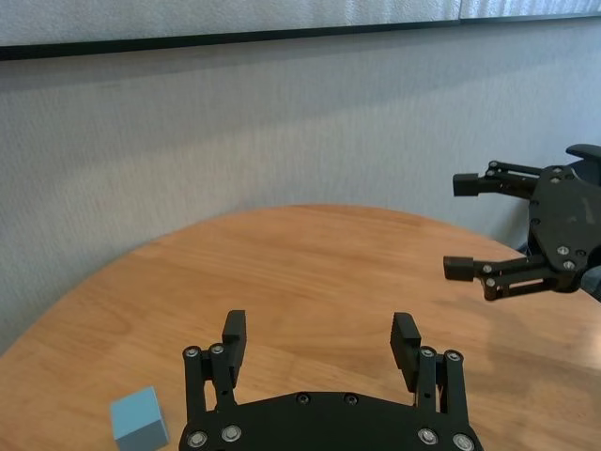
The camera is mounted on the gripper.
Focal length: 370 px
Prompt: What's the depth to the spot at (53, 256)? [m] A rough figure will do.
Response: It's roughly 0.44 metres from the lens.

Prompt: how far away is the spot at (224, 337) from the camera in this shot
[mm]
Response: Roughly 151 millimetres from the viewpoint.

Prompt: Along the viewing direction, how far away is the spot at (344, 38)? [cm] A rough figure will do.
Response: 59 centimetres.

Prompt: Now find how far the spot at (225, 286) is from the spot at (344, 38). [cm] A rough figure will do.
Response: It's about 44 centimetres.

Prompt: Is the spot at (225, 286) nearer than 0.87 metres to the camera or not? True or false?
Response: true

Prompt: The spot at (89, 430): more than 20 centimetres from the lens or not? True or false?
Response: true

